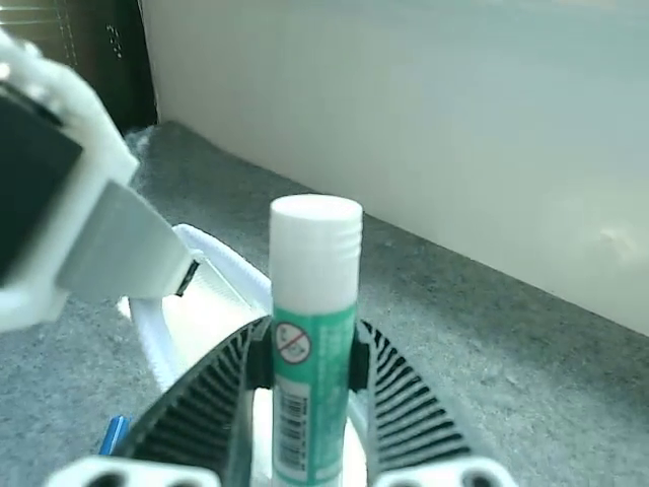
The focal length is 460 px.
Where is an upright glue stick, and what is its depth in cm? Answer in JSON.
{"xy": [315, 263], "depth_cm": 10.5}
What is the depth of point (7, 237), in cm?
8.6
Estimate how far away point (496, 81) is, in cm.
38.3
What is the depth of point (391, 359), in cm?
10.7
